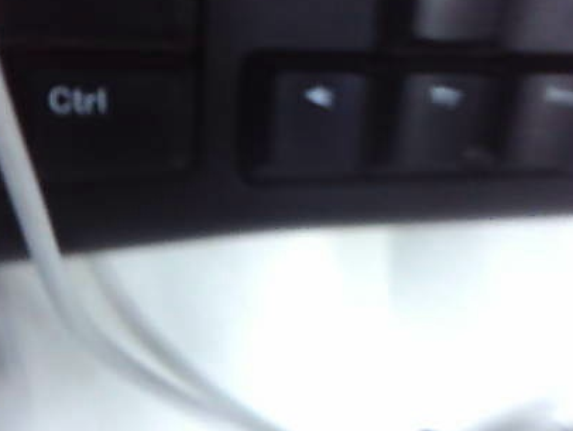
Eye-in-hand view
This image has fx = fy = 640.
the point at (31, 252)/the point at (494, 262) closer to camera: the point at (31, 252)
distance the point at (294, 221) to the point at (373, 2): 0.04 m
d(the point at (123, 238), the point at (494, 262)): 0.07 m
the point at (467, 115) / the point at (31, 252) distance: 0.07 m
